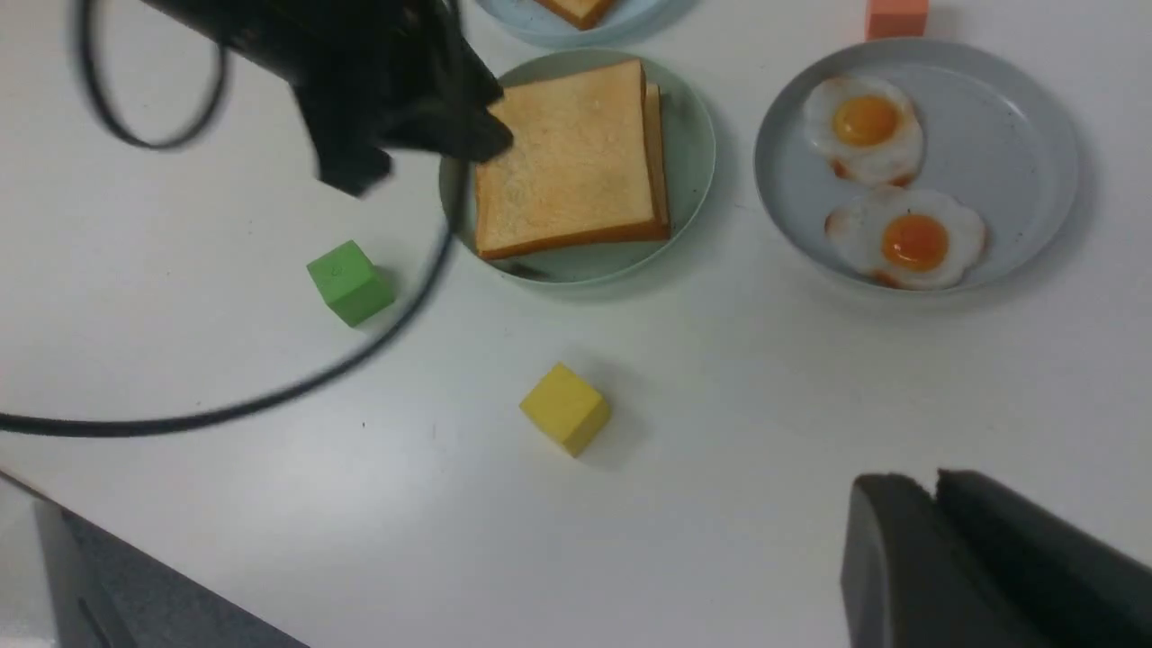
The yellow block @ (565, 408) is roughly 4.4 cm across.
The depth of the yellow block @ (565, 408) is 45.7 cm.
